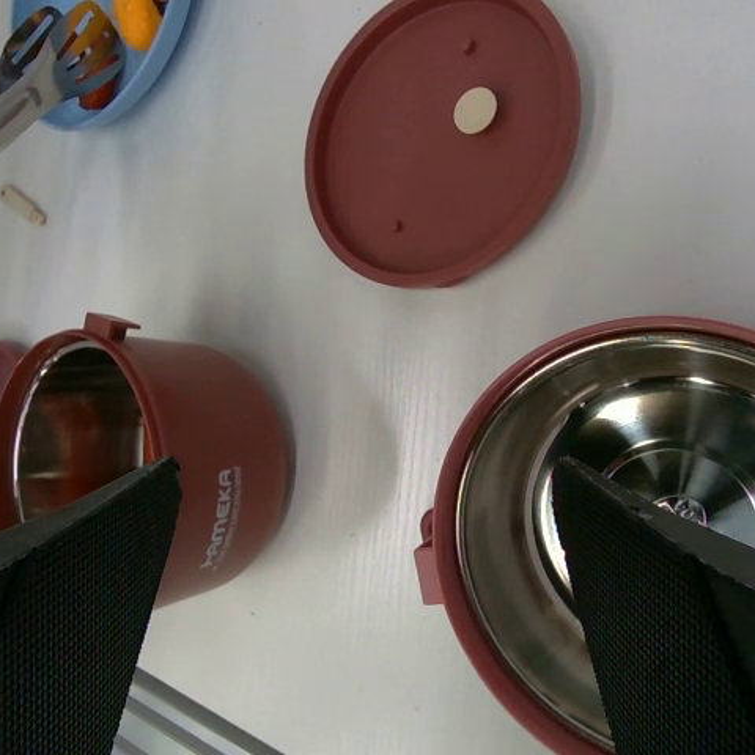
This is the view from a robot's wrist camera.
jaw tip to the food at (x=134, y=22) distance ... 39.0 cm
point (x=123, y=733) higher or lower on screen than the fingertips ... lower
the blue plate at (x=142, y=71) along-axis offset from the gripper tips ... 32.4 cm
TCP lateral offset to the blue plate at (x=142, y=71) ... 14.6 cm to the left
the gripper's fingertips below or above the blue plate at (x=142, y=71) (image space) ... below
